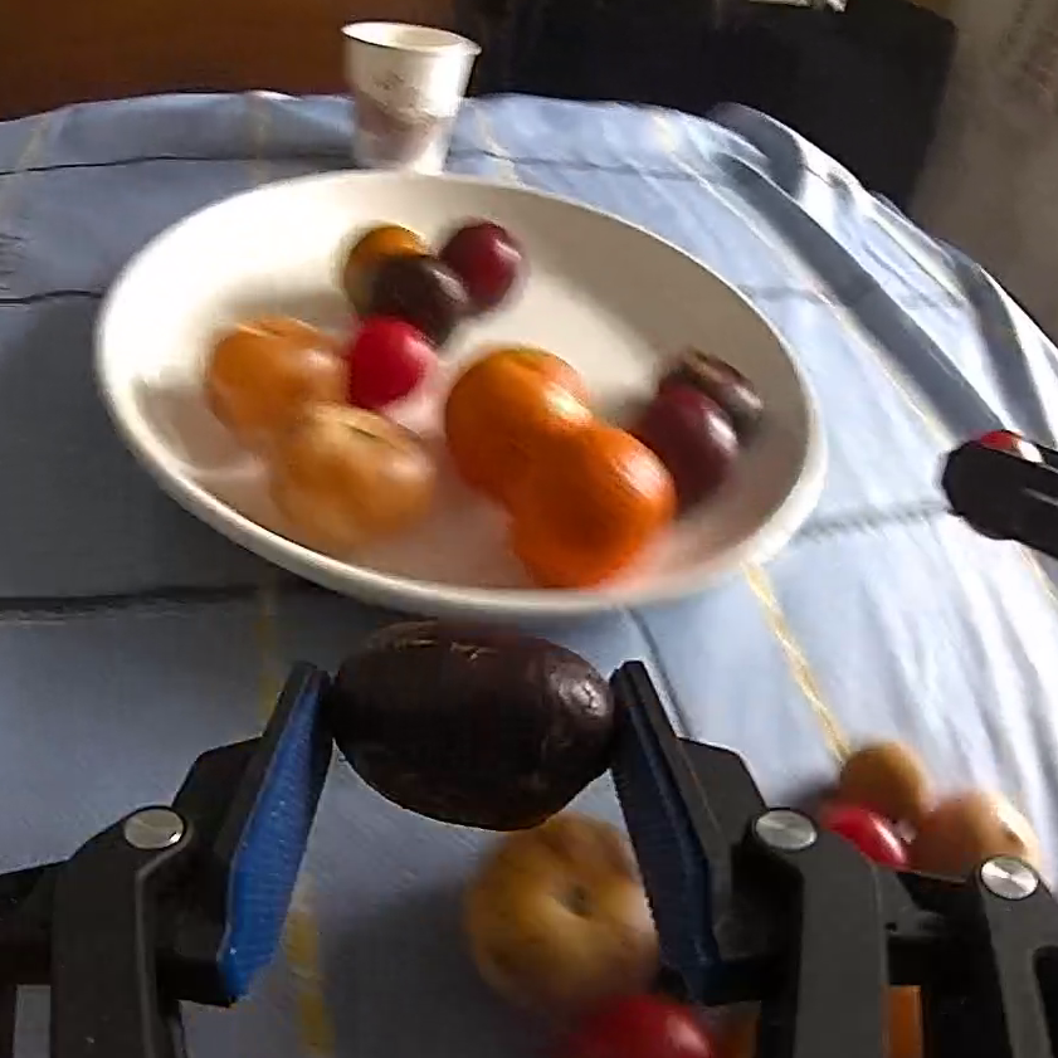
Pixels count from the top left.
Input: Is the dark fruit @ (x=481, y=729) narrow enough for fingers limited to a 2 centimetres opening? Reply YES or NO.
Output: NO
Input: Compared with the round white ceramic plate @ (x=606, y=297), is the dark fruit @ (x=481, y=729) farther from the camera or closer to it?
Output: closer
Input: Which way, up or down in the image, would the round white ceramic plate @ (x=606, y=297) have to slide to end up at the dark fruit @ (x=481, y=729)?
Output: down
